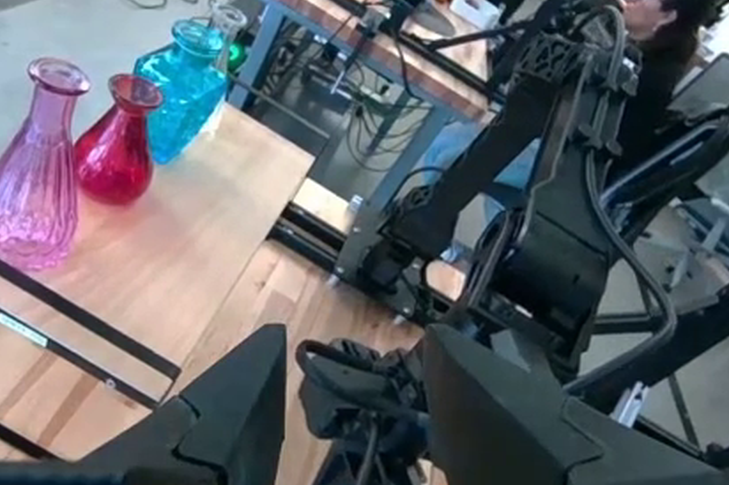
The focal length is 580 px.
From the end effector fingertips to the pink vase located at (27, 195) it is 34.2 cm.
For the fingers to line up with the red vase located at (114, 163), the hand should shift 17.4 cm to the left.
In the gripper's forward direction, the gap from the tips to the red vase located at (114, 163) measures 36.9 cm.
